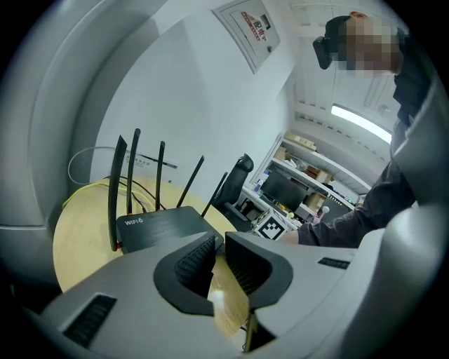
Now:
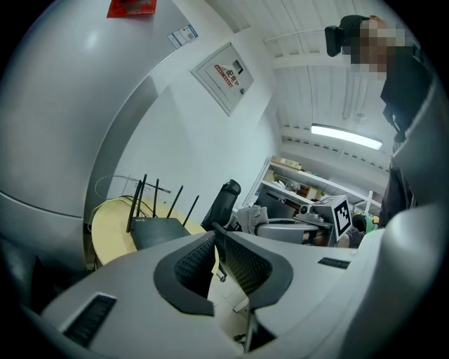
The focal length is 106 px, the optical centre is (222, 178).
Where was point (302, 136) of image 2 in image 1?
[317, 115]
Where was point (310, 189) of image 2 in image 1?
[320, 172]
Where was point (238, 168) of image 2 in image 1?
[253, 142]
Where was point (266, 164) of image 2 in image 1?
[278, 140]
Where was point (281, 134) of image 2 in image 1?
[295, 109]
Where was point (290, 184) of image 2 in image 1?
[298, 164]
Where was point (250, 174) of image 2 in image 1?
[261, 150]
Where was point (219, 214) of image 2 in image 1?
[230, 193]
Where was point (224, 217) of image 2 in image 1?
[234, 196]
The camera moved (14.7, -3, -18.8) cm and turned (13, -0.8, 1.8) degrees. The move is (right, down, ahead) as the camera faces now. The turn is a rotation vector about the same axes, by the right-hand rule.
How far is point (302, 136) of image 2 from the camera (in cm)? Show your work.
In image 1: (317, 115)
Lens distortion: too large to triangulate
Depth by eye ≈ 210.5 cm
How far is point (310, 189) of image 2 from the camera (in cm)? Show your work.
In image 1: (320, 172)
Lens distortion: too large to triangulate
Depth by eye ≈ 175.5 cm
